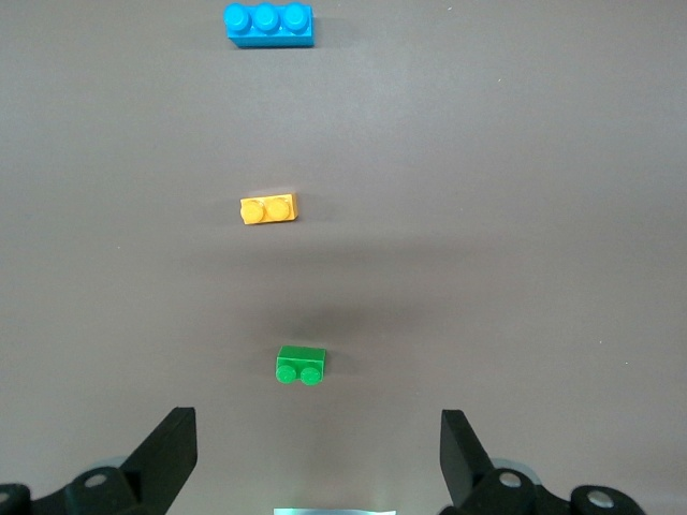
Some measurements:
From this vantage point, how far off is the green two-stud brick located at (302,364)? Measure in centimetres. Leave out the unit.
55.3

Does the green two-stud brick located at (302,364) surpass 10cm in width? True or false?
False.

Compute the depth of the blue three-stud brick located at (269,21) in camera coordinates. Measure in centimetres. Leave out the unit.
43.6

